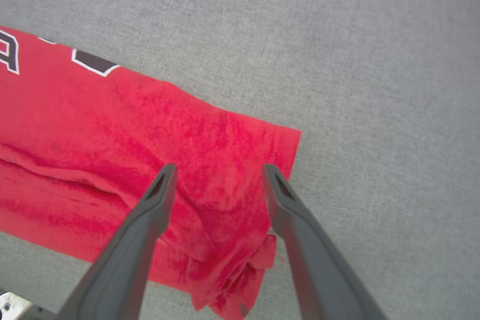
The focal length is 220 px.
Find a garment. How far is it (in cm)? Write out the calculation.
Position in the image: (65, 133)
Opposite edges: (60, 252), (128, 68)
Size in pixels = sqrt((128 - 60)**2 + (252 - 68)**2) = 196 px
Physical size ~ 14.9 cm
Depth = focal length * physical size / size in pixels = 220 * 14.9 / 196 = 16.7 cm
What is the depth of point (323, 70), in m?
0.17
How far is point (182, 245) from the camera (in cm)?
15.1
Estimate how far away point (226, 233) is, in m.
0.15
